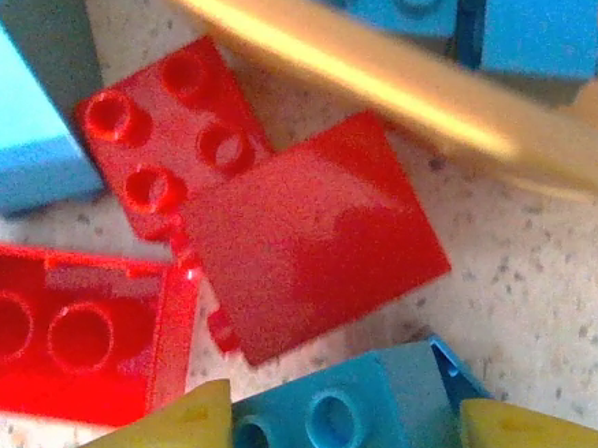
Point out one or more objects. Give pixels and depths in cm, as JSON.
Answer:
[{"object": "red sloped brick", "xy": [305, 230], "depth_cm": 9.2}]

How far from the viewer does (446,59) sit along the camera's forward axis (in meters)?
0.107

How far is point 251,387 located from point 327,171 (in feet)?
0.186

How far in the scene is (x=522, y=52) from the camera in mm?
86

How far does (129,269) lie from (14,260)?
0.094 ft

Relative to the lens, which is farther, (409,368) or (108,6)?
(108,6)

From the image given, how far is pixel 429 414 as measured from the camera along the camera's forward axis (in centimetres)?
7.9

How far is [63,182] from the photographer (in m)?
0.116

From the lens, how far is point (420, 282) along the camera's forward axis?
0.290ft

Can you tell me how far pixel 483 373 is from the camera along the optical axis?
0.115 m

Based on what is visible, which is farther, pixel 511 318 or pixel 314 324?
pixel 511 318

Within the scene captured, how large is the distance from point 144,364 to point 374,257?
0.053m

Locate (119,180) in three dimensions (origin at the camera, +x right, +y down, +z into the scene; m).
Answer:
(-0.034, -0.008, 0.107)

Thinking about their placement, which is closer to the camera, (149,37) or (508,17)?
(508,17)

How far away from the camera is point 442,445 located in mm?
77

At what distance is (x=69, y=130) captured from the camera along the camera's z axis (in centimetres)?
10.8

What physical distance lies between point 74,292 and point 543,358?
10.1cm

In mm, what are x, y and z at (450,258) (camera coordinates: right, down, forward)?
(34, 8, 118)
